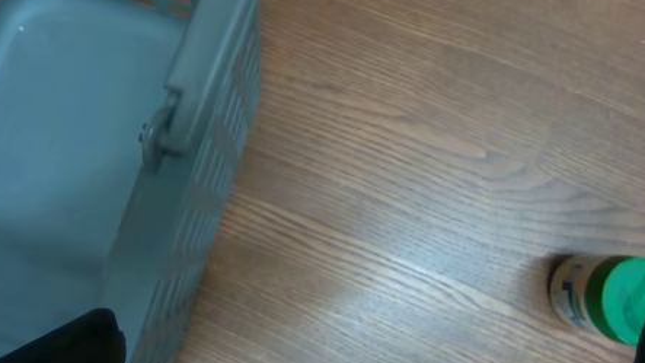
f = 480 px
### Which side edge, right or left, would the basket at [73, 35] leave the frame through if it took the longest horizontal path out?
right

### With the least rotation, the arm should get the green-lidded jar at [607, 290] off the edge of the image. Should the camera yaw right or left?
left

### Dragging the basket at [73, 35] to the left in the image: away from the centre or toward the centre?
away from the centre

